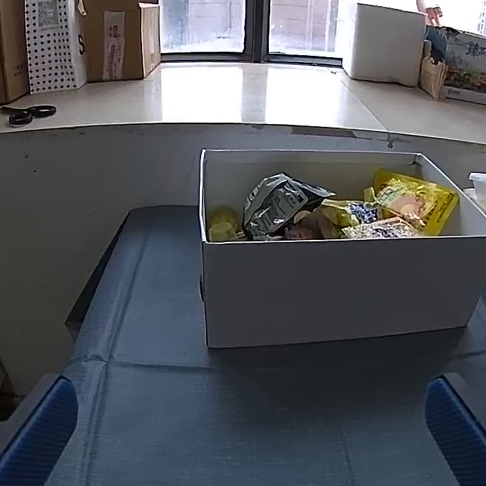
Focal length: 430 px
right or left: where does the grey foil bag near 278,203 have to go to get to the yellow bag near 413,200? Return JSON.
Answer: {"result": "right"}
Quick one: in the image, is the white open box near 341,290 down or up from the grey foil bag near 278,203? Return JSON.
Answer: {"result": "down"}
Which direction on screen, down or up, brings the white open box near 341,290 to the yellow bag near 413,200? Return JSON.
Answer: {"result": "up"}
